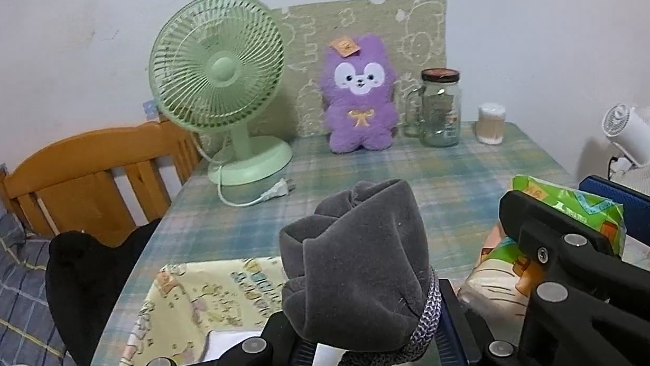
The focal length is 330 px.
Planning a pinch grasp: is the purple plush narrower than the 8 inches finger gap?
A. No
B. Yes
Answer: B. Yes
The green fan at [216, 59] and the purple plush at [360, 116]: distance?
A. 10.8 inches
B. 15.4 inches
Answer: A. 10.8 inches
How far is the purple plush from where the picture was taken?
A. 45.1 inches
B. 22.5 inches
C. 15.9 inches
D. 31.9 inches
Answer: B. 22.5 inches
